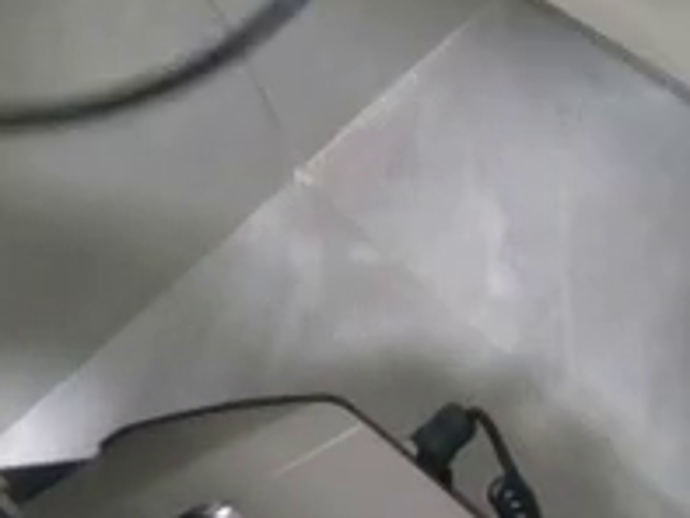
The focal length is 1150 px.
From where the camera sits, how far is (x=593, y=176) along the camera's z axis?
3.186 ft

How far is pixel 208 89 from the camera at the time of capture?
0.933m

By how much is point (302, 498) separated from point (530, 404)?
12.99 inches

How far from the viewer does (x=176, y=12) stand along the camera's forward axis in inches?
32.88

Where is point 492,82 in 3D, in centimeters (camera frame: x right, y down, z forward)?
(13.1, -15.8, 104.5)

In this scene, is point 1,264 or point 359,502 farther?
point 1,264

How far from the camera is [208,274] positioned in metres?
1.075

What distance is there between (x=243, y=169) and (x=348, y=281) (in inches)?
5.45

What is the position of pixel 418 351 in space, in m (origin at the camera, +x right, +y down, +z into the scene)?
(0.061, 0.079, 0.967)

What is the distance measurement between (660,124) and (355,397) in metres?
0.340

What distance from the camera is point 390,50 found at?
1.017 metres

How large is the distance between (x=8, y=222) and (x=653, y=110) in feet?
1.742

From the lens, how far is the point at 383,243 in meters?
1.025

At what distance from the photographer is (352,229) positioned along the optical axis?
104.4 centimetres

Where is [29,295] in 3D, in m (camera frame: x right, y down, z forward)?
(-0.256, 0.031, 0.920)

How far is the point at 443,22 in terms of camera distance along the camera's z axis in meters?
1.034

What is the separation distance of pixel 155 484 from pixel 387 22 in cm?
50.1

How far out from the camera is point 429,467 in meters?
0.637

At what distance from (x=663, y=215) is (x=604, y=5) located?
0.649 feet
